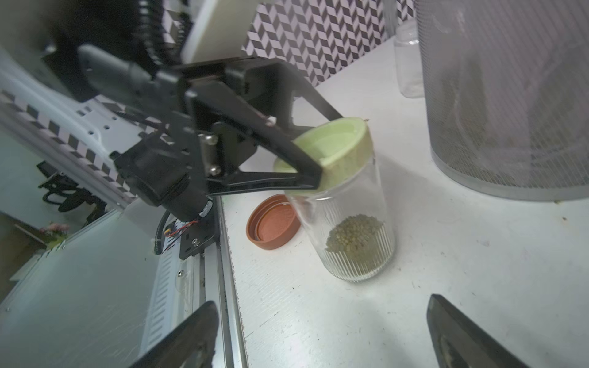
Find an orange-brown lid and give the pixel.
[274, 223]
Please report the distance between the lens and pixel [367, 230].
Approximately 16.4 cm.
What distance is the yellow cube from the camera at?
I'd need a view that shows the yellow cube, and this one doesn't.
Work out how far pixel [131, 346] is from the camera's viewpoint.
25.1 cm from the camera.
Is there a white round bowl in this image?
No
